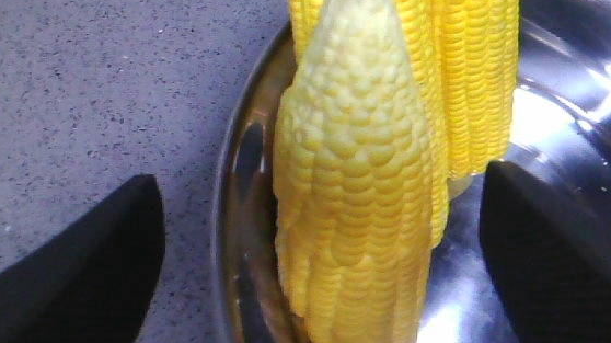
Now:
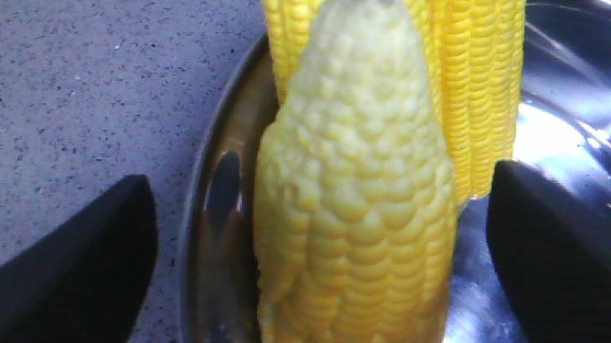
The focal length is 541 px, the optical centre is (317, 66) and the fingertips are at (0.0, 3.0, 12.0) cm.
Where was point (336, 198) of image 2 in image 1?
[334, 140]
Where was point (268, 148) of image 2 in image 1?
[285, 104]
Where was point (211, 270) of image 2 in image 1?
[238, 221]
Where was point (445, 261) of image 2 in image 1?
[420, 198]
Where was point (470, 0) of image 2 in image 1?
out of view
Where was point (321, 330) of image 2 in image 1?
[322, 248]
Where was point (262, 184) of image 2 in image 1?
[280, 132]
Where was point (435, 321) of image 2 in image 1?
[415, 251]
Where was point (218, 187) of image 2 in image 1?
[245, 152]
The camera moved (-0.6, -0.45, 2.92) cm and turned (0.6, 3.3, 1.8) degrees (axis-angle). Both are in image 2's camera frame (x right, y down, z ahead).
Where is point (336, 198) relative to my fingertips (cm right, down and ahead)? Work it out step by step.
In image 1: (334, 140)
Lens distortion: small
With the camera's turn undone = (334, 140) rotated by (-0.6, -3.3, -1.8) degrees = (305, 146)
Disparity in y = 146 - 198 = -52 px
Pixels from centre = 146 - 66 = 80 px
Depth = (focal length * move down - pixels from centre * move ahead) / disparity = (541 * (-0.45) - 80 * 2.92) / (-52) = (-243.45 - 233.6) / (-52) = -477.05 / (-52) = 9.2 cm
Right of the camera = (x - centre x) * depth / focal length = (336 - 317) * 9.2 / 541 = 0.3 cm
Down from the camera = (y - centre y) * depth / focal length = (198 - 66) * 9.2 / 541 = 2.2 cm
From the fingertips = (right, down, depth) - fingertips = (0.3, 2.2, 9.2) - (0.0, 3.0, 12.0) = (0.3, -0.8, -2.8) cm
Would closing now pinch that exact spot? maybe
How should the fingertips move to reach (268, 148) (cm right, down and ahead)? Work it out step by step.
In image 1: (285, 104)
Lens distortion: small
With the camera's turn undone = (285, 104) rotated by (-0.6, -3.3, -1.8) degrees = (255, 111)
Disparity in y = 111 - 148 = -37 px
Pixels from centre = 111 - 66 = 45 px
Depth = (focal length * move down - pixels from centre * move ahead) / disparity = (541 * (-0.45) - 45 * 2.92) / (-37) = (-243.45 - 131.4) / (-37) = -374.85 / (-37) = 10.1 cm
Right of the camera = (x - centre x) * depth / focal length = (268 - 317) * 10.1 / 541 = -0.9 cm
Down from the camera = (y - centre y) * depth / focal length = (148 - 66) * 10.1 / 541 = 1.5 cm
From the fingertips = (right, down, depth) - fingertips = (-0.9, 1.5, 10.1) - (0.0, 3.0, 12.0) = (-0.9, -1.5, -1.9) cm
Would closing now pinch that exact spot? no
